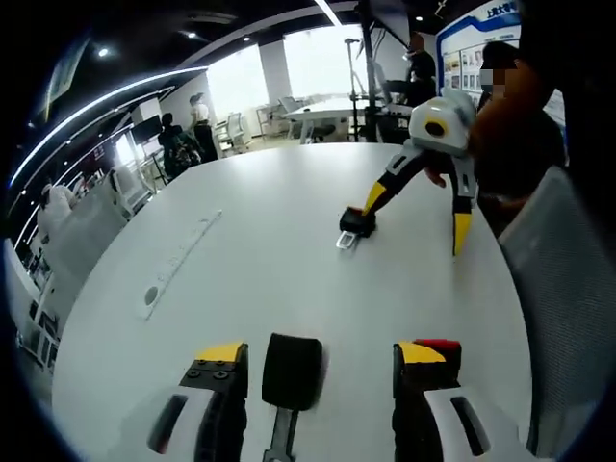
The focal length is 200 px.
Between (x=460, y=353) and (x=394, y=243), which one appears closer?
(x=460, y=353)

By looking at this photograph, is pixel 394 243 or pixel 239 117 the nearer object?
pixel 394 243

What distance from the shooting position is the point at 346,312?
22.8 centimetres

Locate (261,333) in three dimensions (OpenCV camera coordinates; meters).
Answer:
(-0.068, 0.107, 0.223)

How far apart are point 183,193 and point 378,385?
2.582 ft

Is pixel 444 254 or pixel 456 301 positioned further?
pixel 444 254

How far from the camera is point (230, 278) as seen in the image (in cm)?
29.2

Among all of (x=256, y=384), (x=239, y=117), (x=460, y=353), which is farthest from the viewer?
(x=239, y=117)

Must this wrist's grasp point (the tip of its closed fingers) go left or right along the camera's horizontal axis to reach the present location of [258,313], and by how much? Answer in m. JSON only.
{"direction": "left", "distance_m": 0.079}

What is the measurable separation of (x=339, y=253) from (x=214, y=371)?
0.792ft

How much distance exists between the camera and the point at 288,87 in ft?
10.152

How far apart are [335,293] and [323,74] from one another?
4.114 m

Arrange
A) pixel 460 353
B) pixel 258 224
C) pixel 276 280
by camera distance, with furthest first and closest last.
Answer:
1. pixel 258 224
2. pixel 276 280
3. pixel 460 353

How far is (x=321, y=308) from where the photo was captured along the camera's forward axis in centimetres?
23.6

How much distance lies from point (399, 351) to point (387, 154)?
578 mm

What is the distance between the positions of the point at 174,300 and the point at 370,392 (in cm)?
32.1

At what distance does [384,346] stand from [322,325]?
0.074 metres

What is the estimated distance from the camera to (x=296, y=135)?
2472 millimetres

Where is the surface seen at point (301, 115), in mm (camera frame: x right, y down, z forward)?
(-148, -1230, 1648)

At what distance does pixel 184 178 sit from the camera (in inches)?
30.19

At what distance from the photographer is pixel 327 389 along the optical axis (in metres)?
0.168

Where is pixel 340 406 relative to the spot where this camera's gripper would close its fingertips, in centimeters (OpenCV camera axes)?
(1.9, 10.0, 3.7)

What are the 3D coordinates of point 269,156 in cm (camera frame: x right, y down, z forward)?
(-17.6, -32.1, 67.7)

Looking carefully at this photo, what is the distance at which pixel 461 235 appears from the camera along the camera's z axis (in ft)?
0.616

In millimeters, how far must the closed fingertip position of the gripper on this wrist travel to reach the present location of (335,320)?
112

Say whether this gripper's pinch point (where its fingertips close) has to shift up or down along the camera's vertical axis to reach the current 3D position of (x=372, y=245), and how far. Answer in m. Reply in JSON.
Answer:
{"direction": "up", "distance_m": 0.057}

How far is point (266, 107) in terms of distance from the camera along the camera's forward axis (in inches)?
131.62
